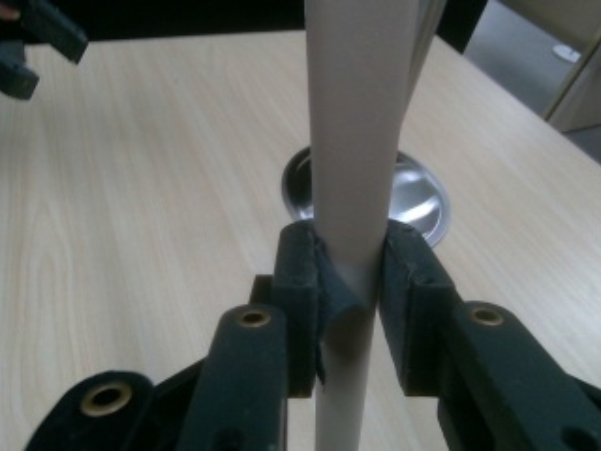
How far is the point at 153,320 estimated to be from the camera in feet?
0.84

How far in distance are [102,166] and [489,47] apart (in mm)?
2273

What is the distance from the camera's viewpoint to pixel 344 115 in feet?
0.23

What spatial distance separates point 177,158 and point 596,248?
1.222 ft

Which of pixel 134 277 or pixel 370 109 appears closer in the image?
pixel 370 109

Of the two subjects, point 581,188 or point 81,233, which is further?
point 581,188

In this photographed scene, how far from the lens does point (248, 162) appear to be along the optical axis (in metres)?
0.36

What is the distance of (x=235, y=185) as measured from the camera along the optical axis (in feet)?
1.11

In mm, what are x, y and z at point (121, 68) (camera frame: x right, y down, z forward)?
(-187, -164, 429)

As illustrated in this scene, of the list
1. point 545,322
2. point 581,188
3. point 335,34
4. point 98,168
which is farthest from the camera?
point 581,188

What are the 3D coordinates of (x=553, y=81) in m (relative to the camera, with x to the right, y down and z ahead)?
(1.234, -0.702, 1.953)

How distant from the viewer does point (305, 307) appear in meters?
0.07

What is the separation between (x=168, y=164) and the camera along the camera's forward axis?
34.5cm

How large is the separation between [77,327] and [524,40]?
104.25 inches

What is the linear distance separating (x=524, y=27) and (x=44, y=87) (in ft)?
8.86

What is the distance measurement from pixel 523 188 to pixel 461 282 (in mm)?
148

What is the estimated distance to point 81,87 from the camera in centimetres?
39.8

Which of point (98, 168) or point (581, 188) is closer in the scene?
point (98, 168)

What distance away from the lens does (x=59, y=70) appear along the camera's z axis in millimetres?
412

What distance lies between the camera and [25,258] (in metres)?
0.27

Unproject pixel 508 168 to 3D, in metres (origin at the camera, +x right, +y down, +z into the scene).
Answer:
(0.209, -0.058, 0.405)

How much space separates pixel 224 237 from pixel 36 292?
123mm

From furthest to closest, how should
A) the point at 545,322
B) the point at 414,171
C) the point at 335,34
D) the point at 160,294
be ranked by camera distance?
the point at 414,171 > the point at 545,322 > the point at 160,294 > the point at 335,34
